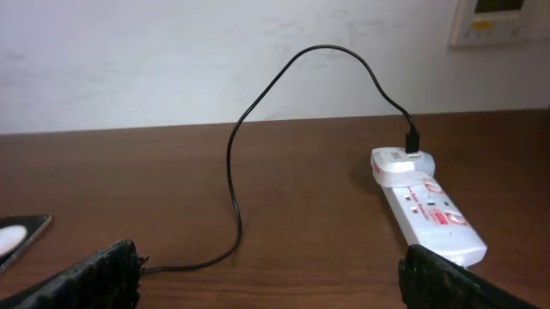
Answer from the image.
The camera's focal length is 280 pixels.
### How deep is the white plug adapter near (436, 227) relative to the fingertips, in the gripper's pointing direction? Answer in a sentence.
The along-axis distance from the fingertips to the white plug adapter near (436, 227) works out to 0.156 metres.

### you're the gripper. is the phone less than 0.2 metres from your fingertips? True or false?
False.

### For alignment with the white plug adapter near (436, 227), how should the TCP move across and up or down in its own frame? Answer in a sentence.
Move the gripper 0.167 metres to the right and 0.116 metres down.

